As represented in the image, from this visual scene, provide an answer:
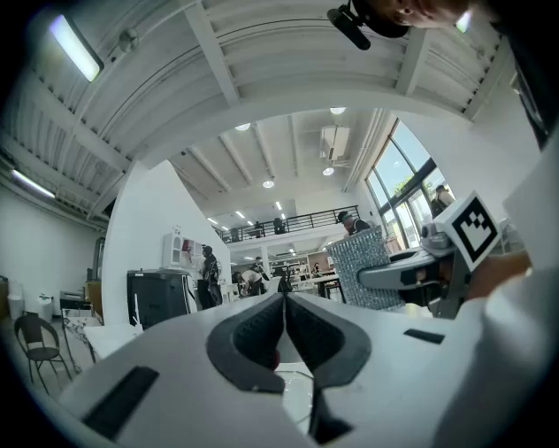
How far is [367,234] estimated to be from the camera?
16.7 cm

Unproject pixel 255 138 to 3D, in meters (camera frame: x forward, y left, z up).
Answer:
(4.608, 0.961, 3.349)

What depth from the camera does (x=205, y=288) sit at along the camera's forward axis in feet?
7.881

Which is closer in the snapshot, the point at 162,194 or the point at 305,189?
the point at 162,194

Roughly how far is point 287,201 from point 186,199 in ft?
15.264

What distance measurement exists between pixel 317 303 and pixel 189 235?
3.833m

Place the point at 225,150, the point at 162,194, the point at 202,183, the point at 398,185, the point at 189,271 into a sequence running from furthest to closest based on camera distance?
1. the point at 202,183
2. the point at 225,150
3. the point at 398,185
4. the point at 189,271
5. the point at 162,194

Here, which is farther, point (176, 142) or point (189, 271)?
point (189, 271)

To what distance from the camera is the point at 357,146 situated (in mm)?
4238

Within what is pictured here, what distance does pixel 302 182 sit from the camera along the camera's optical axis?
6536 millimetres

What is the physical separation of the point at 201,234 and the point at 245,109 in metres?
3.540

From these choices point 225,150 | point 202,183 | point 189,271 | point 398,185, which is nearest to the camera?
point 189,271

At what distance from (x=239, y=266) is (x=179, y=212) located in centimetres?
461.7

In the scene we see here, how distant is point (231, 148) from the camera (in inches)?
188.17

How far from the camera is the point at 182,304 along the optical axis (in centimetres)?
115.8

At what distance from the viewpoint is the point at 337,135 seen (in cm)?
411.5

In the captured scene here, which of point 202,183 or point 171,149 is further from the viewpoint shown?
point 202,183

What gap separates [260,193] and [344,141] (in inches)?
177.95

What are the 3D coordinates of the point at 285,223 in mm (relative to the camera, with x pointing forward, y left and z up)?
(6724, -294, 23)

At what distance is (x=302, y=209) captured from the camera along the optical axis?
6529mm

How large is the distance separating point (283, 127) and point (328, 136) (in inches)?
67.69

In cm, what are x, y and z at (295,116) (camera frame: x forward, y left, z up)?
(385.9, -55.9, 378.1)

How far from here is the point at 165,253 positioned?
2250 mm
